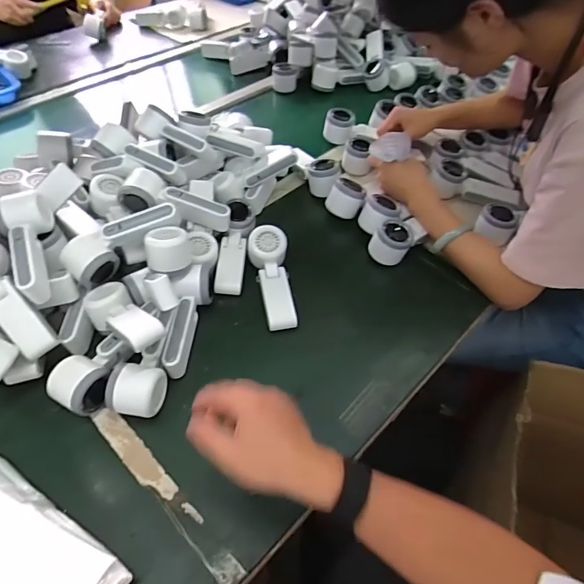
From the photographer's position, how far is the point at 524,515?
1.19 meters

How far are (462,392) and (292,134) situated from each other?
2.875ft

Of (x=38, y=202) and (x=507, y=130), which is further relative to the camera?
(x=507, y=130)

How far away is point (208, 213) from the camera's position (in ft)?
2.15

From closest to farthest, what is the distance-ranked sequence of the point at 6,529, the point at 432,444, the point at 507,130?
the point at 6,529
the point at 507,130
the point at 432,444

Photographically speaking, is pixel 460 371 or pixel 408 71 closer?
pixel 408 71

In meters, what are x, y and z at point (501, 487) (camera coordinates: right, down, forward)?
(0.317, 0.296, 0.652)

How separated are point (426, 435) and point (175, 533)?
1.11m

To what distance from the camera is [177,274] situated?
59.6 centimetres

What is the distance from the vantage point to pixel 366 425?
1.700ft

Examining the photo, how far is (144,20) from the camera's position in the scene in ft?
4.57

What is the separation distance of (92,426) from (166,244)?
0.799ft

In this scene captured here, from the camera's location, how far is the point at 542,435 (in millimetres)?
1022

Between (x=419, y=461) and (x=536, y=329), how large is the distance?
79.3 cm

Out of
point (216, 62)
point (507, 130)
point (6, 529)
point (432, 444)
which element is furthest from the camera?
point (432, 444)

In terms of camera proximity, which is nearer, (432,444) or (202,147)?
(202,147)

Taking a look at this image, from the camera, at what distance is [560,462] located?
102.7 cm

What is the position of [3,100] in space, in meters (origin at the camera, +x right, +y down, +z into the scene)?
(-0.683, -0.453, 1.019)

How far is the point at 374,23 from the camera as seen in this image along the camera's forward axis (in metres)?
1.11

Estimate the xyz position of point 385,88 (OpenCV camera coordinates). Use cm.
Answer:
(23.3, -50.6, 106.9)

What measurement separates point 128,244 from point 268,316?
219mm

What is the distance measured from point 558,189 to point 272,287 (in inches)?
15.03

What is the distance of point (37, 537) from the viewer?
1.344 ft
